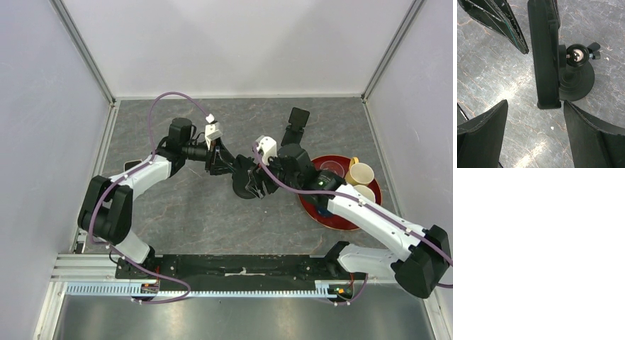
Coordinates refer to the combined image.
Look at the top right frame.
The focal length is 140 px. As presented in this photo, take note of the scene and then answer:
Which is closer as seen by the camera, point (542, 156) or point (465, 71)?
point (542, 156)

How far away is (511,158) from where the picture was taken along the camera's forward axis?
31.7 centimetres

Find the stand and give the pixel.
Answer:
(545, 56)

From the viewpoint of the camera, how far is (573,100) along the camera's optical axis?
31.1 centimetres

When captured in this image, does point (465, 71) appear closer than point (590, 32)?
No

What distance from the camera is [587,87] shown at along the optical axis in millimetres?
304

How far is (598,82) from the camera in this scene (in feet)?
1.027

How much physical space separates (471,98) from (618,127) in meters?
0.349

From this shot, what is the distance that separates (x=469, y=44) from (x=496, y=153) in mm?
344

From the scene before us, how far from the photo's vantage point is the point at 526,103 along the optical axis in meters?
0.327

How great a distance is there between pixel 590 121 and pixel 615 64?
272mm

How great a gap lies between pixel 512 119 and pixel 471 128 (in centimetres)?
26.1

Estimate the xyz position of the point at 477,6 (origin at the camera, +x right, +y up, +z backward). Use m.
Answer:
(-0.064, 0.078, -0.135)

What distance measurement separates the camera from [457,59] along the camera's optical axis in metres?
0.364

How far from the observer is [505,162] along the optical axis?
0.318m

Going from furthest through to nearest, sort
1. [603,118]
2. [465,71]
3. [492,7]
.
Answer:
1. [465,71]
2. [603,118]
3. [492,7]

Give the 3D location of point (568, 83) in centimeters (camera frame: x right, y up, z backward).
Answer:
(5.9, 0.0, -30.1)

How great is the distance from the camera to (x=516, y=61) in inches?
13.48
